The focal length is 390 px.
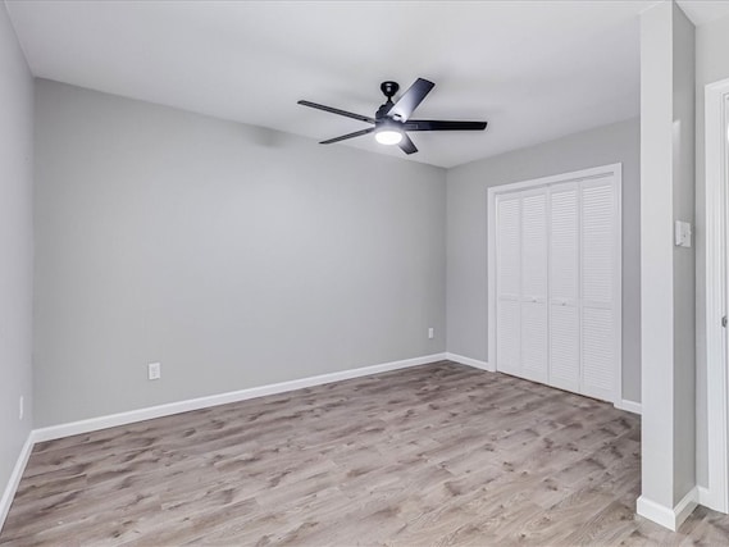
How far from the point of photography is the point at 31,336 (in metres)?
2.64

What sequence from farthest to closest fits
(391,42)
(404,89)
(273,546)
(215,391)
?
(215,391), (404,89), (391,42), (273,546)

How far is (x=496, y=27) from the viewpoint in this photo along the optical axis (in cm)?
212

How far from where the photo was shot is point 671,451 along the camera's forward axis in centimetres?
182

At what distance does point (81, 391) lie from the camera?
286cm

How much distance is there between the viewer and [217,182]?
343cm

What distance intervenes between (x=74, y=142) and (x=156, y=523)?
2.61 m

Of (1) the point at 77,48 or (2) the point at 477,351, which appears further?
(2) the point at 477,351

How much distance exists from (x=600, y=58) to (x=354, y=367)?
3430 millimetres

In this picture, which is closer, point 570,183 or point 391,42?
point 391,42

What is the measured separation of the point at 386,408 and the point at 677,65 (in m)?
2.97

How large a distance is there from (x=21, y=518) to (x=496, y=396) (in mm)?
3437

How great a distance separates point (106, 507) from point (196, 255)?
1.91 m

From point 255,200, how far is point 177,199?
67 centimetres

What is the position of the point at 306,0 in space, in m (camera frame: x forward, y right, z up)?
(1.92, -0.28, 1.35)

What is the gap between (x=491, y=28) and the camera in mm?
2137

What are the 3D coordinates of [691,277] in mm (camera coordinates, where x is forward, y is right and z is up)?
(1972, 1677, -21)

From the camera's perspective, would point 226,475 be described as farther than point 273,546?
Yes

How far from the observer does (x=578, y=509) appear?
1.95 meters

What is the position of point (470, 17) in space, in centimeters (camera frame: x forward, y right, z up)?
(204, 56, 135)

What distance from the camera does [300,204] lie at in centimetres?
391

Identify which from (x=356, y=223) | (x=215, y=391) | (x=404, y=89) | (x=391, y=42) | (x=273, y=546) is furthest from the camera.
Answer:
(x=356, y=223)

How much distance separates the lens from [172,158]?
127 inches
